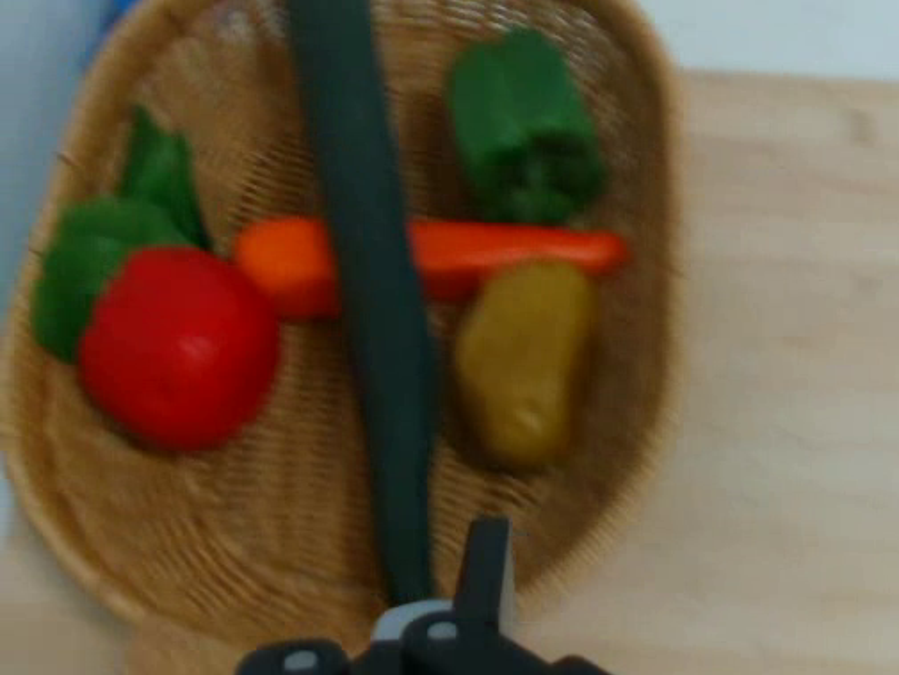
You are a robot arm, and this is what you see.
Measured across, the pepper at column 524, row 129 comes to six centimetres.
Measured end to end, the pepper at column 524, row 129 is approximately nine centimetres.
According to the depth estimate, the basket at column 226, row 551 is forty-four centimetres from the camera.
